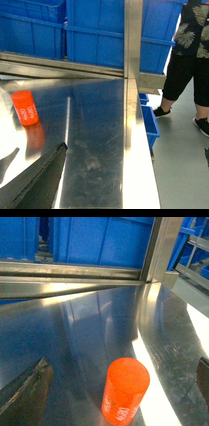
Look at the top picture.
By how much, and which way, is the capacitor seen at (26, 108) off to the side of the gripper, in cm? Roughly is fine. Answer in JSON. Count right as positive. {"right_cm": -25}
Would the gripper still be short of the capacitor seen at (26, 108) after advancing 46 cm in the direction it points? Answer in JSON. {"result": false}
